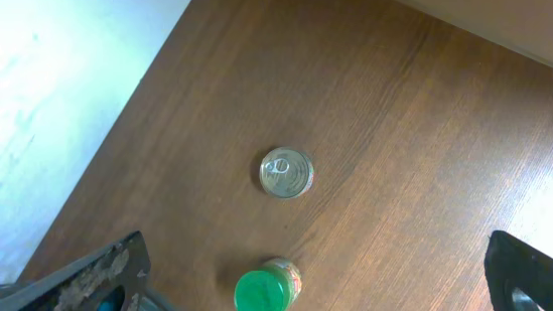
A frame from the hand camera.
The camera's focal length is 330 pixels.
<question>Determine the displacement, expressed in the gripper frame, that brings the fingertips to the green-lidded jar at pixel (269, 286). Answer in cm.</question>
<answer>Left 6.3cm / down 27.0cm / forward 21.0cm.</answer>
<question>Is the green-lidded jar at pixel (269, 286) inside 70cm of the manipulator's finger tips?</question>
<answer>yes</answer>
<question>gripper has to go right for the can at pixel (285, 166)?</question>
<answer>no</answer>
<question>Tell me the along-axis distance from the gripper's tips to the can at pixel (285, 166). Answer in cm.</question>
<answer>Roughly 33.8cm.</answer>
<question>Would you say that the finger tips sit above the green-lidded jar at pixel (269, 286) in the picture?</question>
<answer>Yes.</answer>
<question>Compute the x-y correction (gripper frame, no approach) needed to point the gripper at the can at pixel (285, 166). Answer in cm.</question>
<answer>Left 5.1cm / down 17.6cm.</answer>
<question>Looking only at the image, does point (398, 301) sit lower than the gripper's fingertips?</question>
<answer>Yes.</answer>
